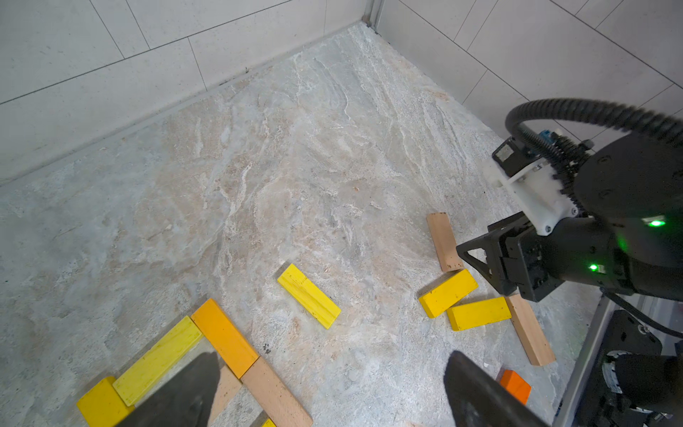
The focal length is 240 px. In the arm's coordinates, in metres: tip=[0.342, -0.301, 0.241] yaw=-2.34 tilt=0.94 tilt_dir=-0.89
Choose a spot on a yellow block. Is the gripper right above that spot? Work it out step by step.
Yellow block: at (295, 282)
Going straight down, the gripper lands at: (303, 352)
Offset right in the picture ≈ -0.015 m
Offset up in the picture ≈ 0.077 m
Picture right, in the arm's axes = (cos(yaw), sin(yaw)) = (cos(-2.34), sin(-2.34)) = (-0.696, -0.718)
Picture up, in the arm's axes = (-sin(yaw), cos(yaw)) = (0.718, -0.696)
Move = offset right · picture right + offset up · picture up = -0.015 · (-0.696, -0.718) + 0.077 · (0.718, -0.696) = (0.066, -0.043) m
Target = tip + move = (0.342, -0.301) + (0.066, -0.043) = (0.408, -0.344) m
Distance to move = √(0.066² + (-0.043)²) = 0.079 m
Lined up (within 0.02 m)? 0.079 ≥ 0.02, so no
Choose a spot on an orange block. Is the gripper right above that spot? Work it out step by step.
Orange block: at (210, 317)
Going straight down, the gripper lands at: (303, 352)
Offset right in the picture ≈ -0.112 m
Offset up in the picture ≈ 0.035 m
Picture right, in the arm's axes = (cos(yaw), sin(yaw)) = (cos(-2.34), sin(-2.34)) = (-0.696, -0.718)
Picture up, in the arm's axes = (-sin(yaw), cos(yaw)) = (0.718, -0.696)
Move = offset right · picture right + offset up · picture up = -0.112 · (-0.696, -0.718) + 0.035 · (0.718, -0.696) = (0.103, 0.056) m
Target = tip + move = (0.342, -0.301) + (0.103, 0.056) = (0.445, -0.245) m
Distance to move = √(0.103² + 0.056²) = 0.117 m
Lined up (within 0.02 m)? 0.117 ≥ 0.02, so no
